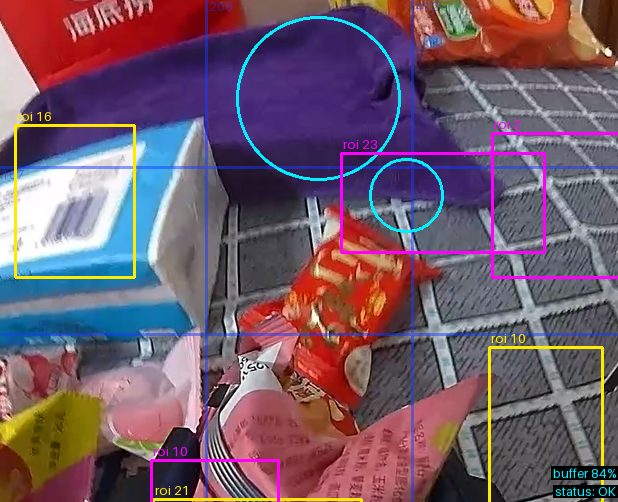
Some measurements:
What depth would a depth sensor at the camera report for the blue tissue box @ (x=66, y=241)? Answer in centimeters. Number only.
15.6
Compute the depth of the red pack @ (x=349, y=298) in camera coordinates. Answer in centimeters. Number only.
15.9
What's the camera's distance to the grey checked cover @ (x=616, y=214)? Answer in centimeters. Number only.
19.2
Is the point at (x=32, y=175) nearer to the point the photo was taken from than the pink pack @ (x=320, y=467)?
no
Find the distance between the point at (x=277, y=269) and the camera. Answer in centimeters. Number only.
20.3
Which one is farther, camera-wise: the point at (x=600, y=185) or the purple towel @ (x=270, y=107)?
purple towel @ (x=270, y=107)
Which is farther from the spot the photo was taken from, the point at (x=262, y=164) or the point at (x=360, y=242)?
point at (x=262, y=164)
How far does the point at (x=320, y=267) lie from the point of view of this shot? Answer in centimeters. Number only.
16.5
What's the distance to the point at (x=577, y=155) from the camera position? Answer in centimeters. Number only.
22.9
